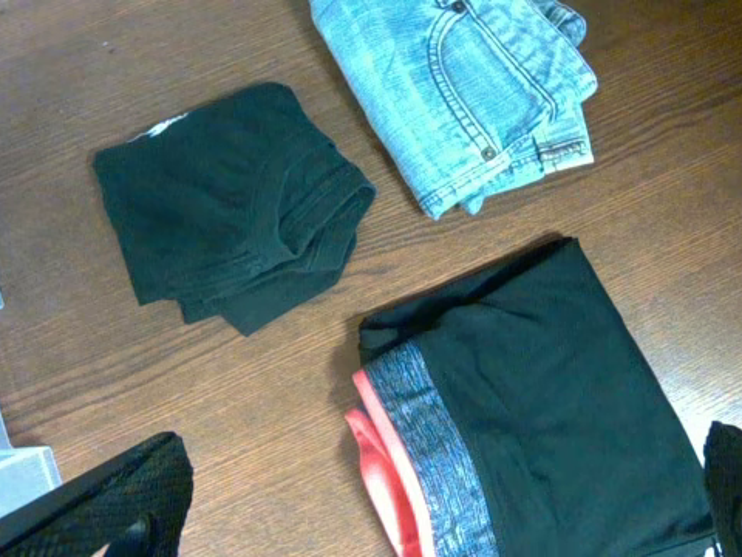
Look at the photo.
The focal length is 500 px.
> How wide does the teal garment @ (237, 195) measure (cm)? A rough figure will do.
16
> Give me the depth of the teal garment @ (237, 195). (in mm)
337
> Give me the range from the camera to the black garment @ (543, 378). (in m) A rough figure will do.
0.34
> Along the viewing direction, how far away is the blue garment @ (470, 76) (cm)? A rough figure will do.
35
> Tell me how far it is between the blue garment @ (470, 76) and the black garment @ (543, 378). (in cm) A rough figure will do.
21
